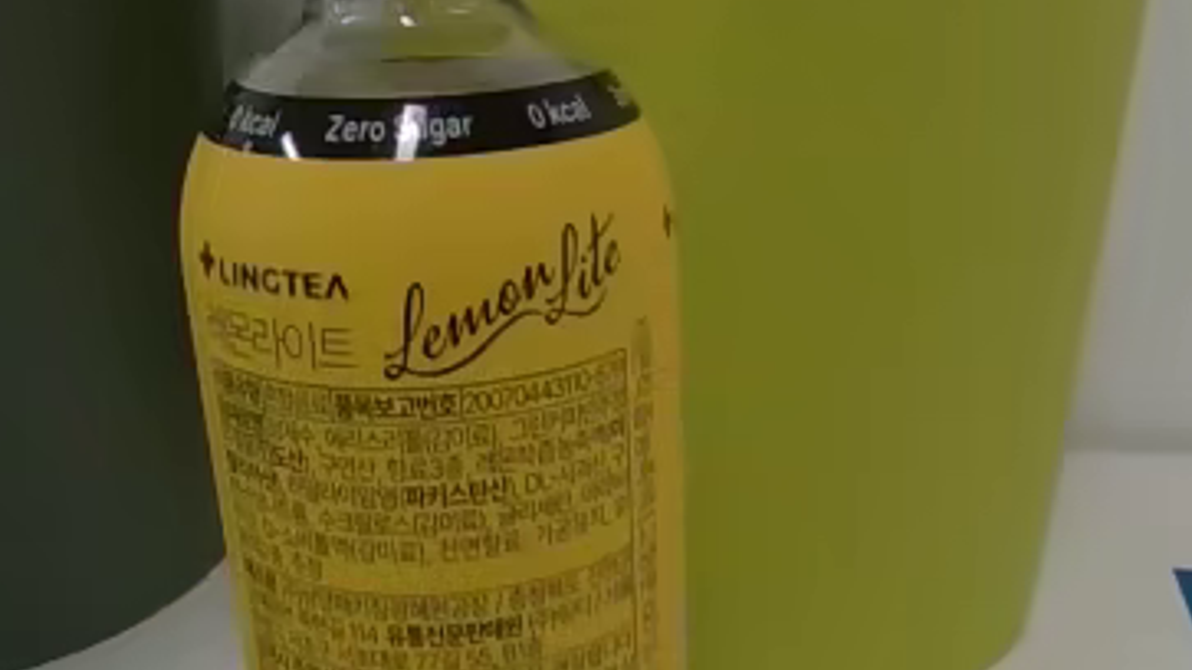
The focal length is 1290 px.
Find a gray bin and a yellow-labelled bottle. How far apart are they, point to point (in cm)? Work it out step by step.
Gray bin: at (24, 208), depth: about 30.1 cm
Yellow-labelled bottle: at (448, 500), depth: about 14.9 cm
Offset across the image: about 13.3 cm
Depth offset = 30.1 - 14.9 = 15.2 cm
Distance = sqrt(offset across the image^2 + depth offset^2) = sqrt(13.3^2 + 15.2^2) = 20.2 cm
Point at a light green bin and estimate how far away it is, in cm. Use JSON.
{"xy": [845, 175], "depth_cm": 25.5}
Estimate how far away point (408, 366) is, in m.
0.142
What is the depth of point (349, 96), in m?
0.142
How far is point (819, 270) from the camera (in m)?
0.263
